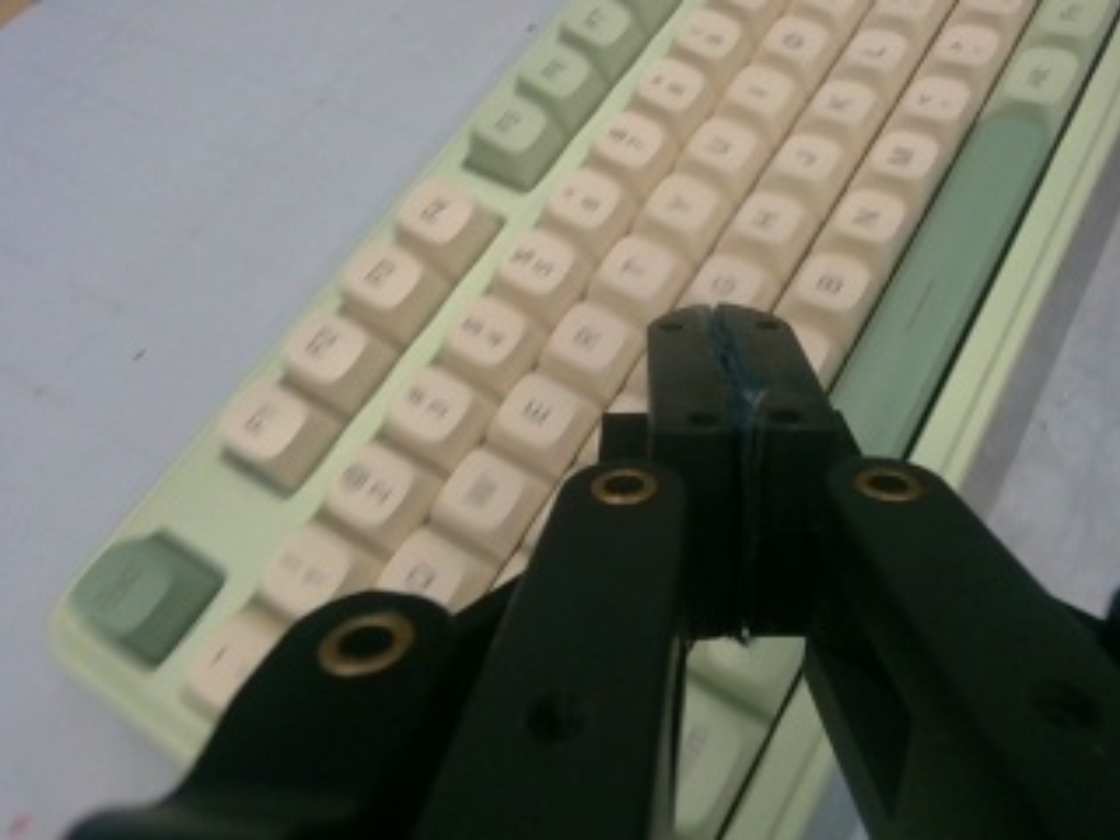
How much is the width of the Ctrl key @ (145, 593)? About 2.0 centimetres.
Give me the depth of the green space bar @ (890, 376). About 14.6 centimetres.
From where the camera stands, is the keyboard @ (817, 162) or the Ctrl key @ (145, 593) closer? The Ctrl key.
